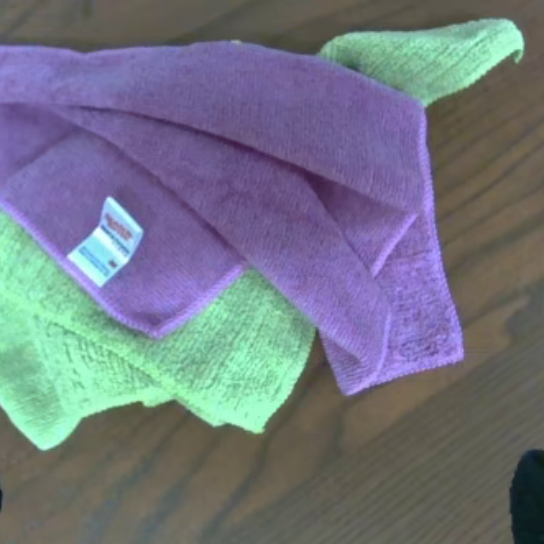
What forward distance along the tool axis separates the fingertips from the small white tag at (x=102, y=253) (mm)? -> 141 millimeters
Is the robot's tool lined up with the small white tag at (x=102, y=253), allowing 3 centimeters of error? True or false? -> False
